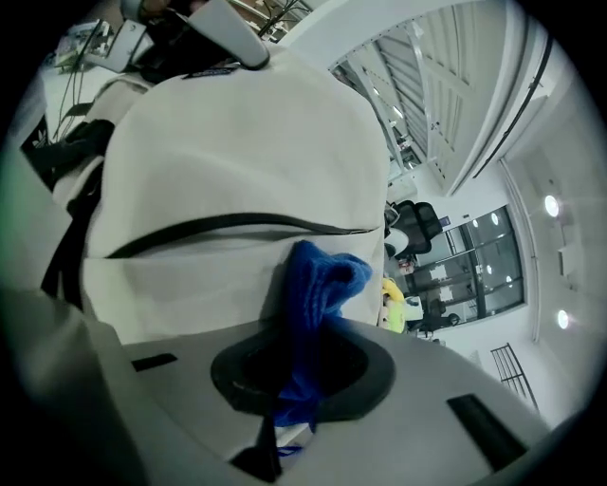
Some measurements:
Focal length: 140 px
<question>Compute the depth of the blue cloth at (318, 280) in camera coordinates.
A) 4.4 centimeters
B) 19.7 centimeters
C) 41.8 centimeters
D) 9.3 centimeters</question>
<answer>D) 9.3 centimeters</answer>
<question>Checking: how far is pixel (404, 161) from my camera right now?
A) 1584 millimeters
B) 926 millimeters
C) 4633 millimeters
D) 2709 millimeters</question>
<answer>A) 1584 millimeters</answer>
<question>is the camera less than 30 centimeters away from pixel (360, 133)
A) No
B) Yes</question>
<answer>B) Yes</answer>
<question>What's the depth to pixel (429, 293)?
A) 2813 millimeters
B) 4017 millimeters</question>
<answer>B) 4017 millimeters</answer>
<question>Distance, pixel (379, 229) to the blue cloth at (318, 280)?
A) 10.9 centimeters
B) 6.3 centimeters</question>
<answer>A) 10.9 centimeters</answer>
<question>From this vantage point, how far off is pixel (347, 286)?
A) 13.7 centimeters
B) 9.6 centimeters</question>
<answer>B) 9.6 centimeters</answer>
